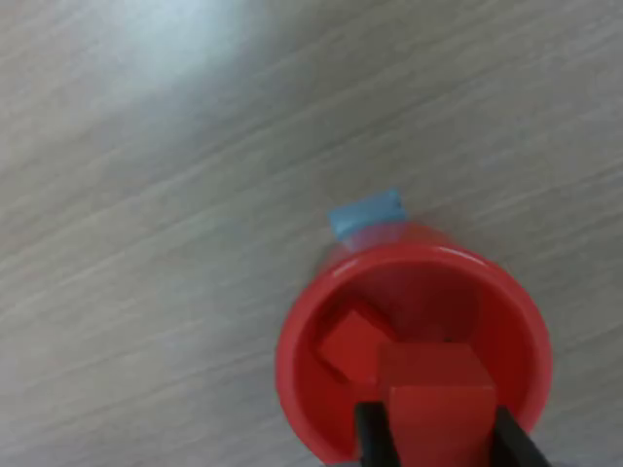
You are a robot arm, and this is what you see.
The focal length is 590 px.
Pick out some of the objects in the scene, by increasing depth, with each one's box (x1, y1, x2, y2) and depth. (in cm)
- red cup: [275, 222, 552, 463], 26.9 cm
- blue block: [329, 190, 407, 240], 27.1 cm

